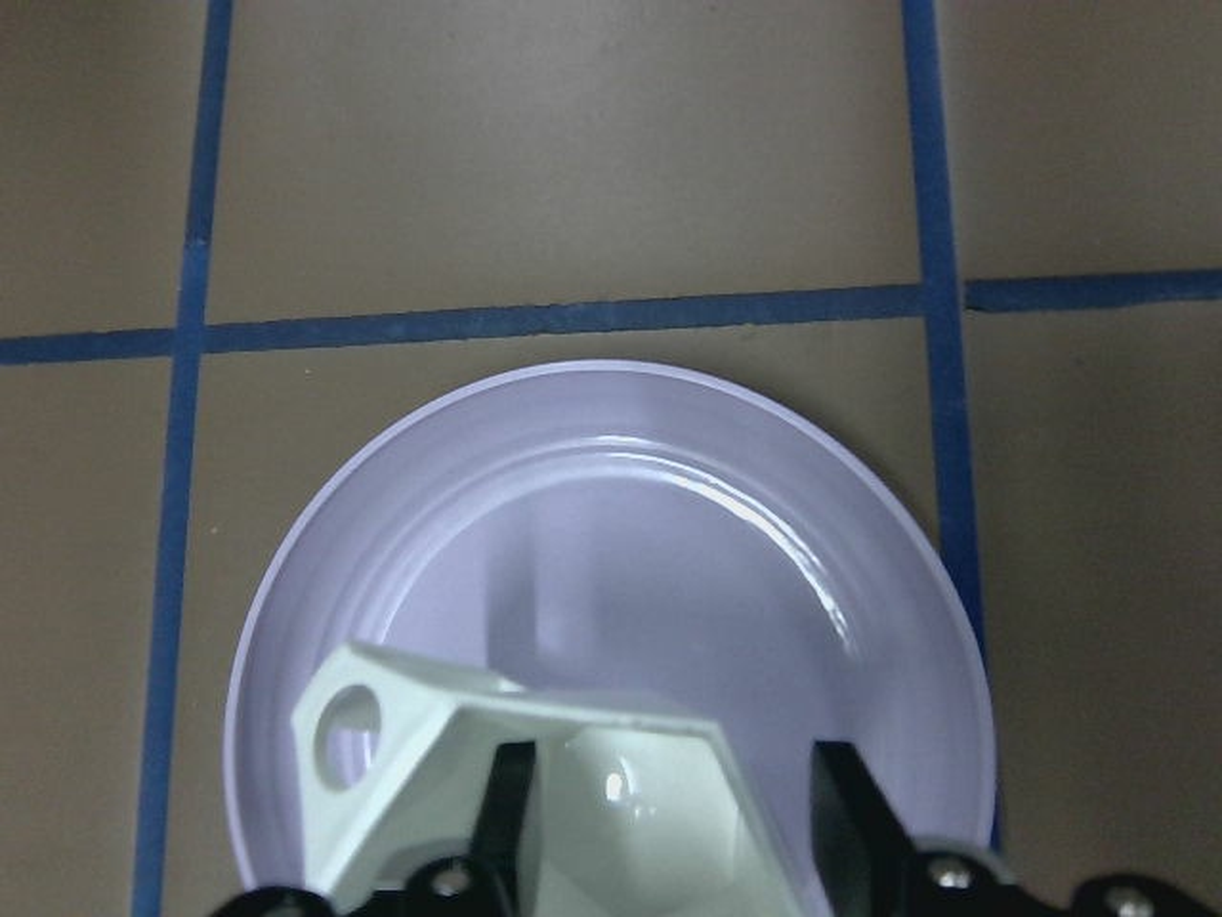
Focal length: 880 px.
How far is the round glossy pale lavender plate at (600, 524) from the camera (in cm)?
23.3
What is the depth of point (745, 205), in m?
0.268
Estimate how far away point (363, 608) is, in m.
0.256
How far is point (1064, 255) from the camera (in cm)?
25.1
